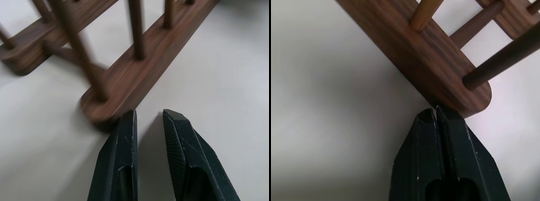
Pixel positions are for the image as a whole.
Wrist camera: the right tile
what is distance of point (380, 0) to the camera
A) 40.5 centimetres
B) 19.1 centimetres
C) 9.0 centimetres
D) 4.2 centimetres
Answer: C
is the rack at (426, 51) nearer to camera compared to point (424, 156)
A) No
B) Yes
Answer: A
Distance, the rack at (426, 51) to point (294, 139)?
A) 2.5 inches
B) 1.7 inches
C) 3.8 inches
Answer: A
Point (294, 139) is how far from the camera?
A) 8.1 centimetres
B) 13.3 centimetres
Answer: A
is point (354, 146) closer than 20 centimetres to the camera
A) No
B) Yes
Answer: B
